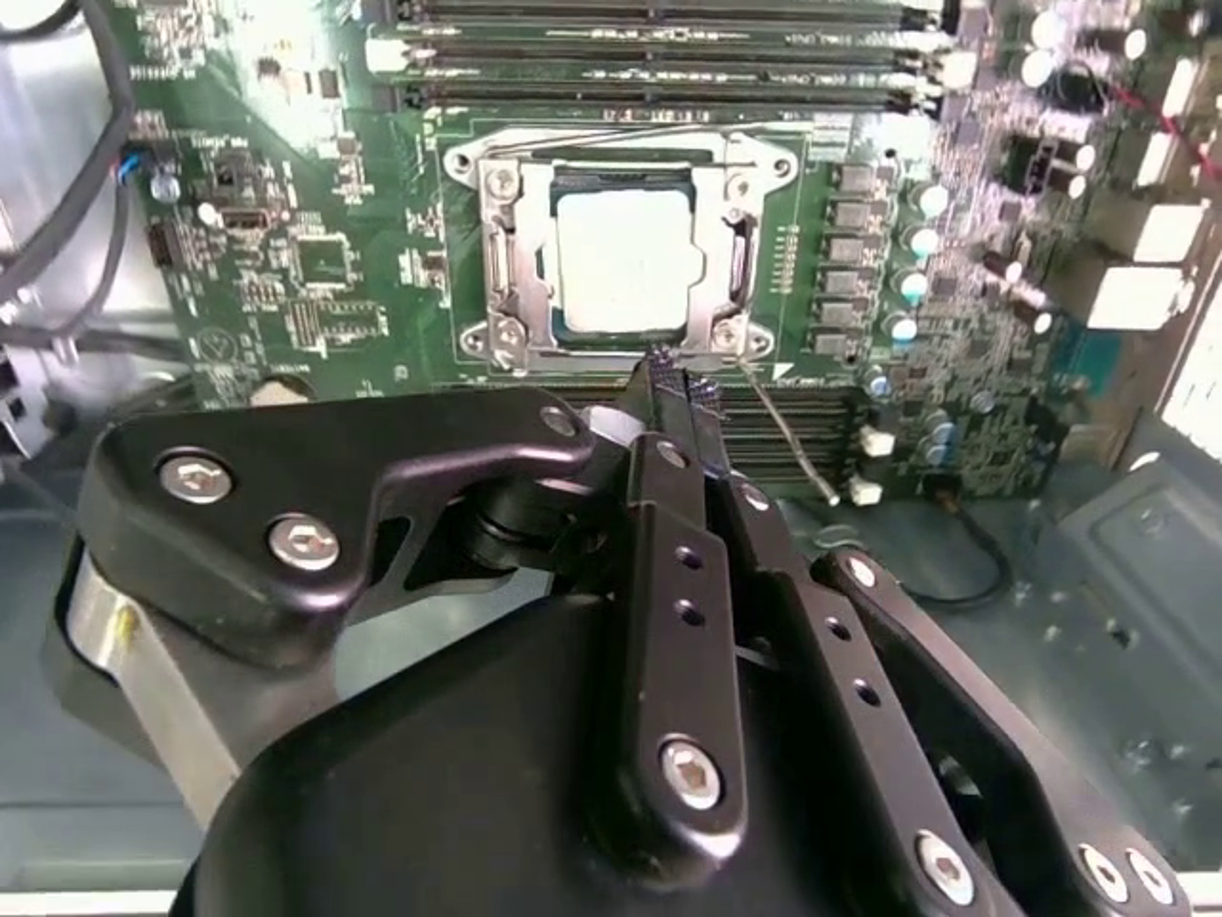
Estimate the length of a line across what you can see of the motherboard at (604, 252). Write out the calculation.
Real span ≈ 29.8 cm
Opposite edges: (153, 252), (1186, 252)
Span in the image = 1186 − 153 = 1033 px
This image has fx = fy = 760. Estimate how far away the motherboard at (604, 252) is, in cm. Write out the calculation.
Distance from the camera = focal length × real span ÷ span in the image = 760 × 29.8 ÷ 1033 = 21.9 cm
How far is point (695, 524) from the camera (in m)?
0.102
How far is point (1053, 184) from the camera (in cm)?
22.3
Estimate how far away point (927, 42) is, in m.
0.198
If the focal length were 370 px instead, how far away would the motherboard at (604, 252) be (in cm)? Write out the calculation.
Distance from the camera = focal length × real span ÷ span in the image = 370 × 29.8 ÷ 1033 = 10.7 cm
